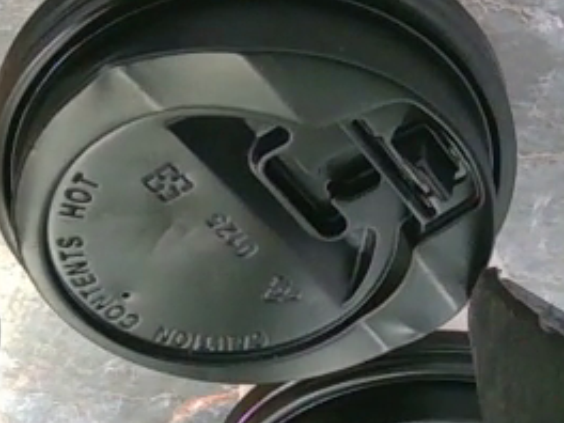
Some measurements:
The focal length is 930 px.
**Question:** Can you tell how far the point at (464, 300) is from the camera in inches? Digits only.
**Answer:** 6.4

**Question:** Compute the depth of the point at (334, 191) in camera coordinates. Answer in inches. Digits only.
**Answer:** 5.8

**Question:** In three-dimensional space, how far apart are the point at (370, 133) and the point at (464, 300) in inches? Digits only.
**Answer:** 1.6

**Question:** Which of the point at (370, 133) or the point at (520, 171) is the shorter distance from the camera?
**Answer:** point at (370, 133)

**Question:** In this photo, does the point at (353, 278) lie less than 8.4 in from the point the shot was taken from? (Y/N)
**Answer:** Y

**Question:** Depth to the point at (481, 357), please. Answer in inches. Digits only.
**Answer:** 5.7

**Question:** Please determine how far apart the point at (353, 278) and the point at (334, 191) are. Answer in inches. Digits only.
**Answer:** 0.8

